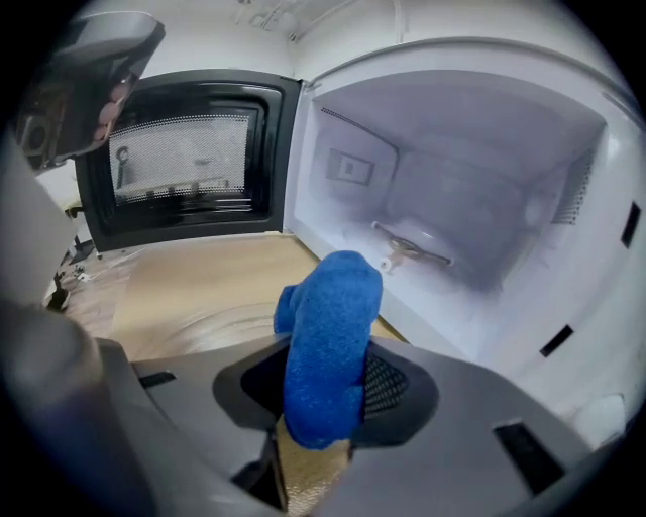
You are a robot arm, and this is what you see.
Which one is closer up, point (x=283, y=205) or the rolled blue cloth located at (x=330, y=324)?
That's the rolled blue cloth located at (x=330, y=324).
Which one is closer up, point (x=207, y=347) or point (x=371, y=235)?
That's point (x=207, y=347).
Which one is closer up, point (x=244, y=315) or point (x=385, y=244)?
That's point (x=244, y=315).
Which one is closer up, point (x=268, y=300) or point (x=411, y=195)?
That's point (x=268, y=300).
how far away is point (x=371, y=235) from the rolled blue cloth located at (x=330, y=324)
The distance is about 21.1 centimetres.
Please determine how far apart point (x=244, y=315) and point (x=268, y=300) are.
About 2.9 centimetres, straight-line.
